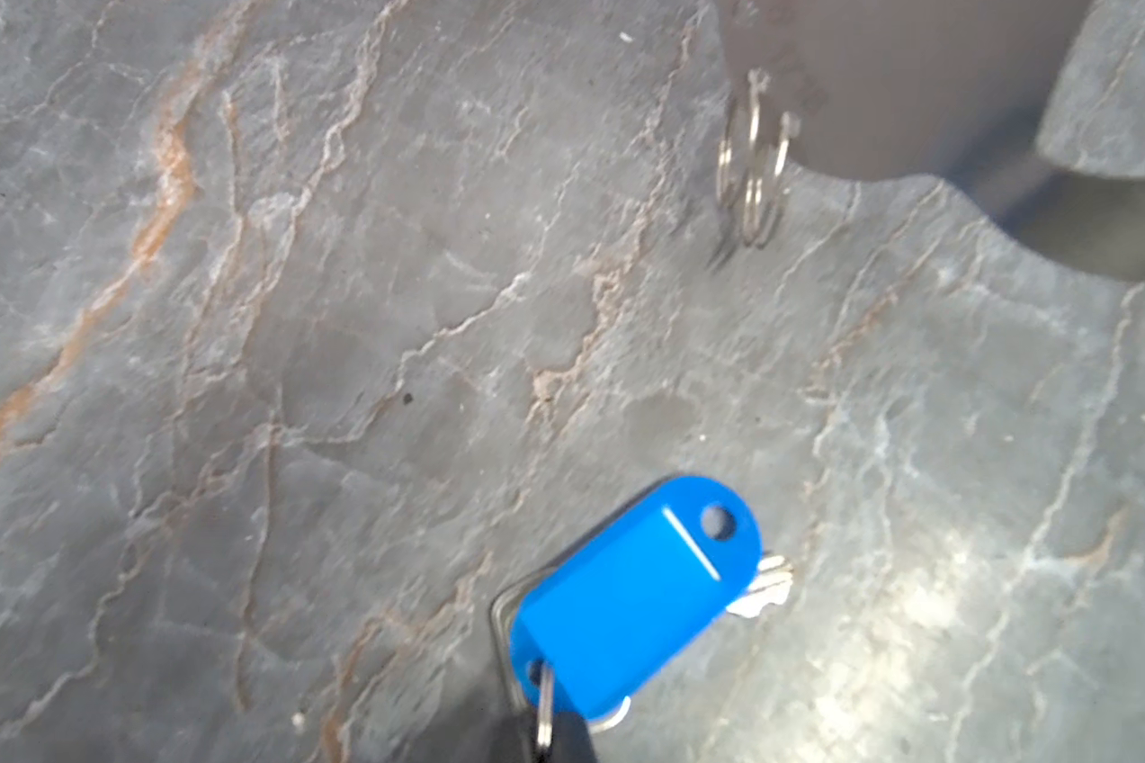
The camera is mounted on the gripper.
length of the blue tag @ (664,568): 4.9 centimetres
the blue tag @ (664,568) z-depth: 10.5 centimetres
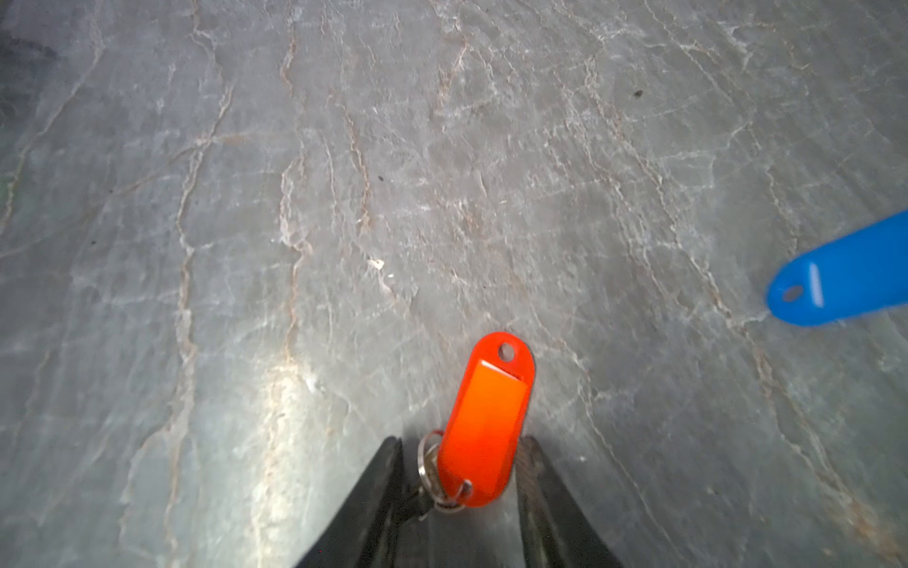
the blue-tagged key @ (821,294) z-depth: 10.0 centimetres
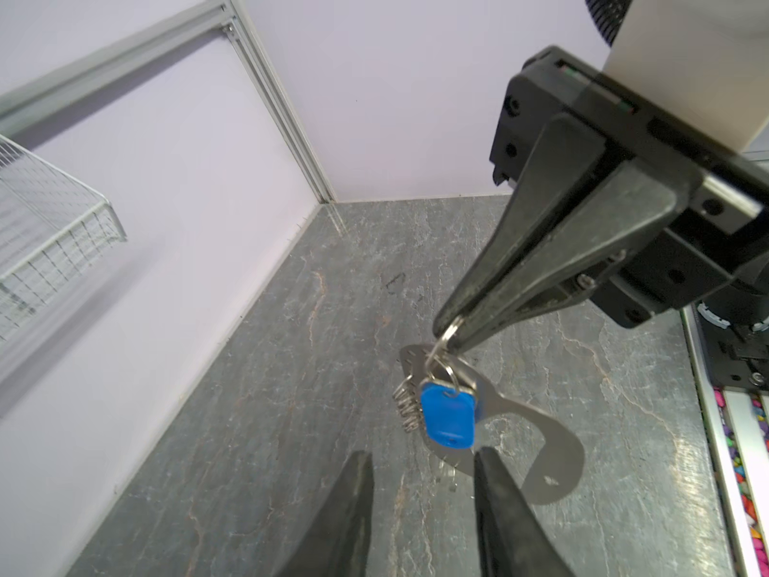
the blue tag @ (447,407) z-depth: 10.9 centimetres
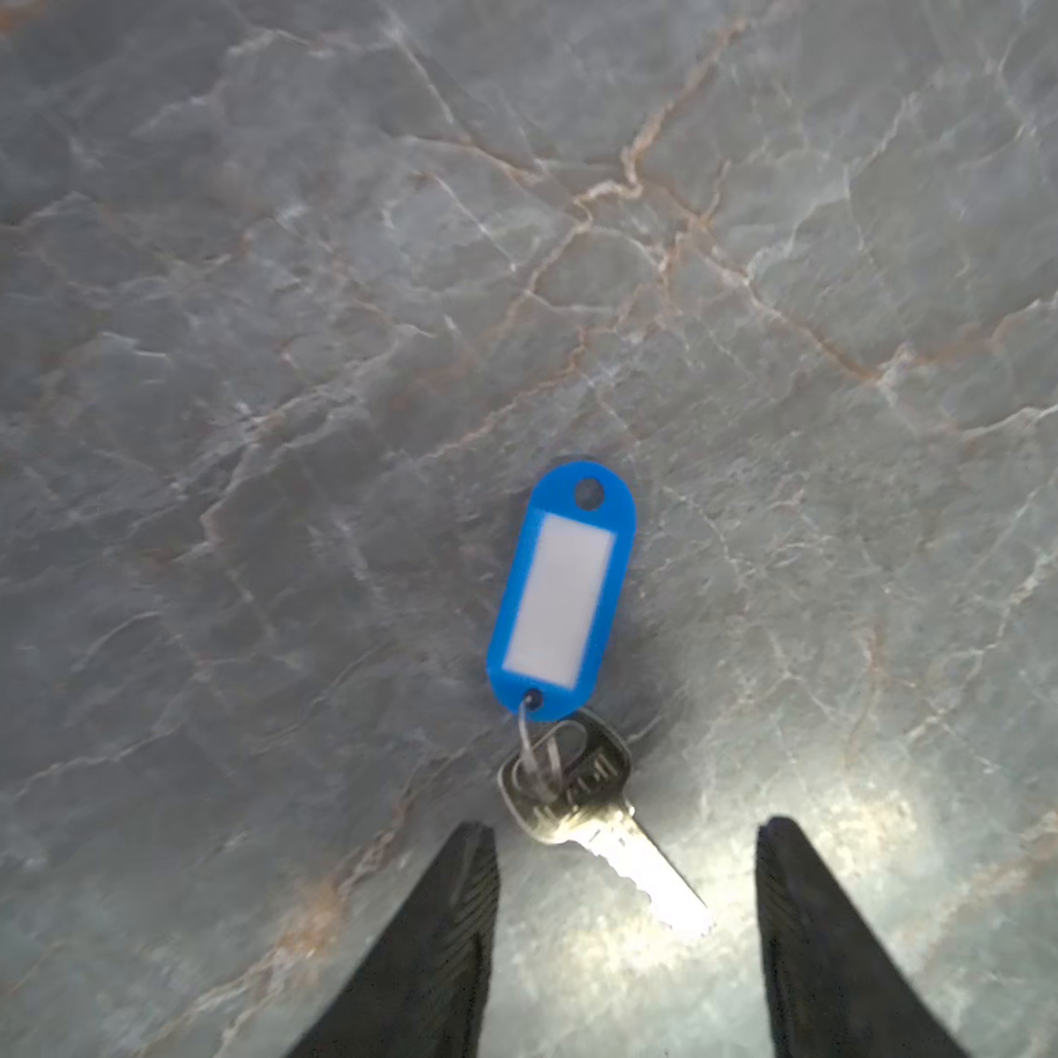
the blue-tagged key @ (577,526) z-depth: 11.9 centimetres
